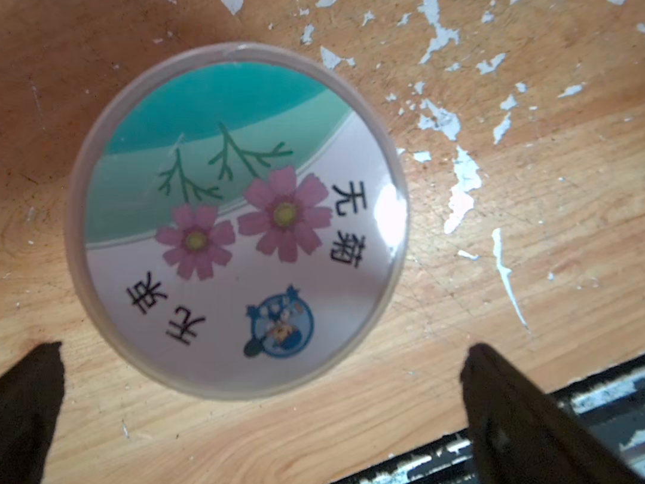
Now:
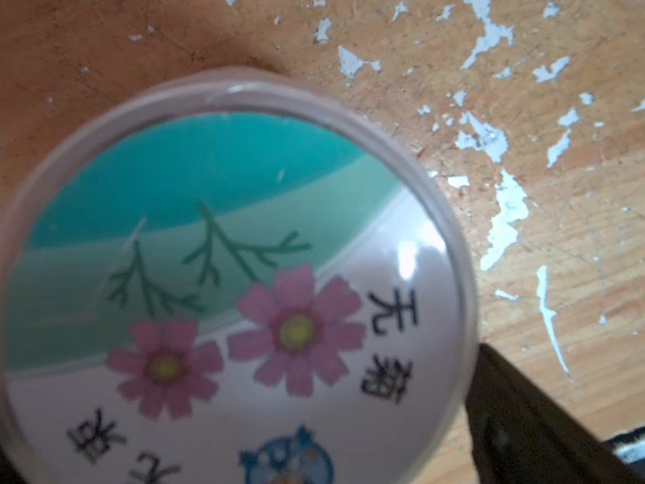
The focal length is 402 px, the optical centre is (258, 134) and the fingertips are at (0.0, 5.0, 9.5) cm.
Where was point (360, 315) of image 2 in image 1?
[327, 201]
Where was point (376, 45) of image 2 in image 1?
[351, 45]
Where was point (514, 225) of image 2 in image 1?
[470, 194]
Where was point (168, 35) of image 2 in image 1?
[184, 39]
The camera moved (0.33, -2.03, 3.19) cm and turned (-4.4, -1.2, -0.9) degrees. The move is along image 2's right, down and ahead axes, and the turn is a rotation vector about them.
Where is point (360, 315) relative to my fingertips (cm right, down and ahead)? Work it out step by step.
Same point in image 1: (327, 201)
Lens distortion: small
Corrected for the turn = (327, 201) rotated by (4.4, 1.2, 0.9) degrees = (334, 171)
Shift in y = 171 - 315 = -144 px
Pixels from centre = 171 - 134 = 37 px
Depth = (focal length * move down - pixels from centre * move ahead) / shift = (402 * (-2.03) - 37 * 3.19) / (-144) = (-816.06 - 118.03) / (-144) = -934.09 / (-144) = 6.5 cm
Right of the camera ~ 1.6 cm
Down from the camera ~ 2.7 cm
Offset = (right, down, depth) - fingertips = (1.6, 2.7, 6.5) - (0.0, 5.0, 9.5) = (1.6, -2.3, -3.0) cm
If I closed now, would that point be between the fingertips? no
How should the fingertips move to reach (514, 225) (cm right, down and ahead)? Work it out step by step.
Same point in image 1: (470, 194)
Lens distortion: small
Corrected for the turn = (470, 194) rotated by (4.4, 1.2, 0.9) degrees = (478, 167)
Shift in y = 167 - 225 = -58 px
Pixels from centre = 167 - 134 = 33 px
Depth = (focal length * move down - pixels from centre * move ahead) / shift = (402 * (-2.03) - 33 * 3.19) / (-58) = (-816.06 - 105.27) / (-58) = -921.33 / (-58) = 15.9 cm
Right of the camera ~ 10.1 cm
Down from the camera ~ 3.4 cm
Offset = (right, down, depth) - fingertips = (10.1, 3.4, 15.9) - (0.0, 5.0, 9.5) = (10.1, -1.6, 6.4) cm
If I closed now, would that point be between the fingertips? no
